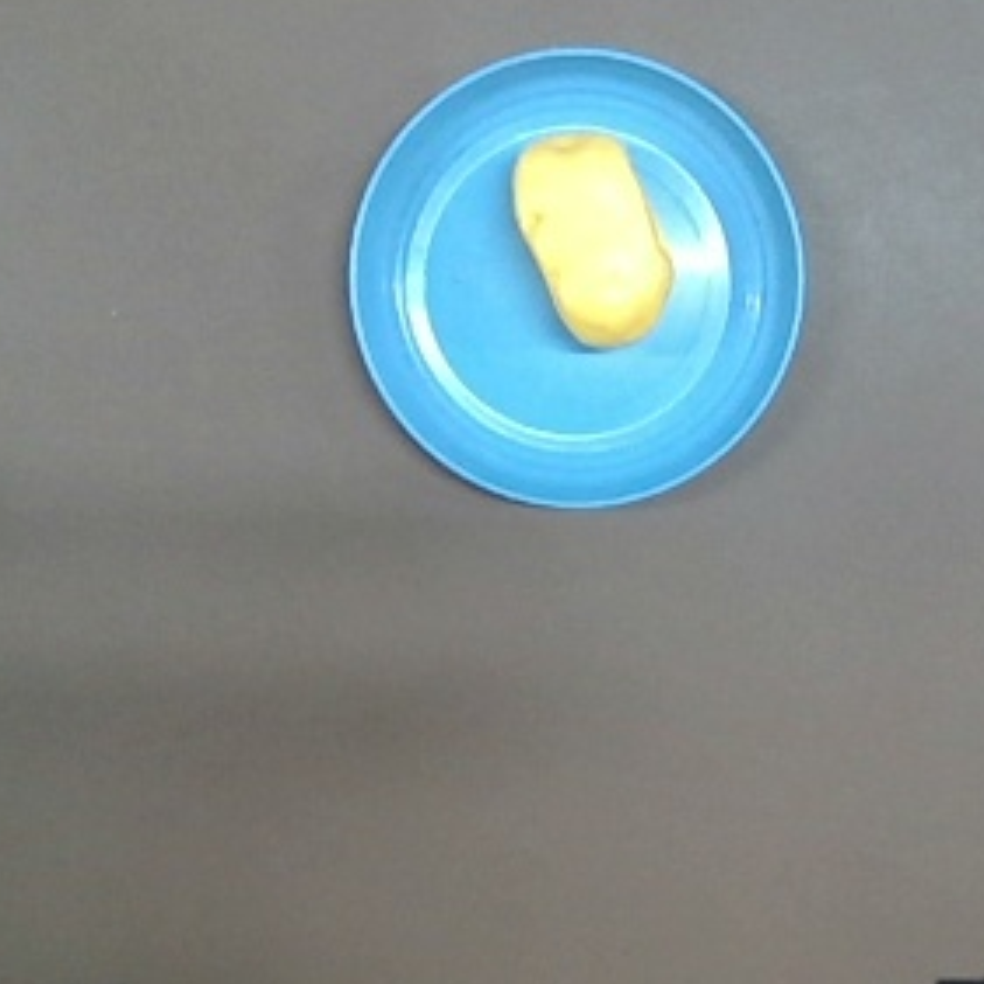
1. Suppose a drawer is sized exactly for the blue plate at (551, 421). Could the yellow potato at (583, 208) go in it?
yes
2. If the camera can't move and both are equally far away, which of the yellow potato at (583, 208) or the blue plate at (551, 421) would need a more wide-angle setting to fill the picture?
the blue plate
